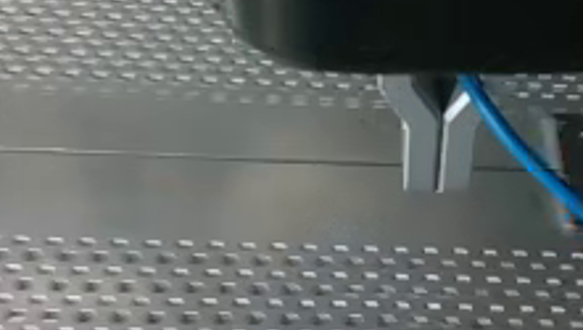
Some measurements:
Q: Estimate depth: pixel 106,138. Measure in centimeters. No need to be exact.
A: about 57 centimeters
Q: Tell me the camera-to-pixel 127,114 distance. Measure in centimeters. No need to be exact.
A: about 59 centimeters
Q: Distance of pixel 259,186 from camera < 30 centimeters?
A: no
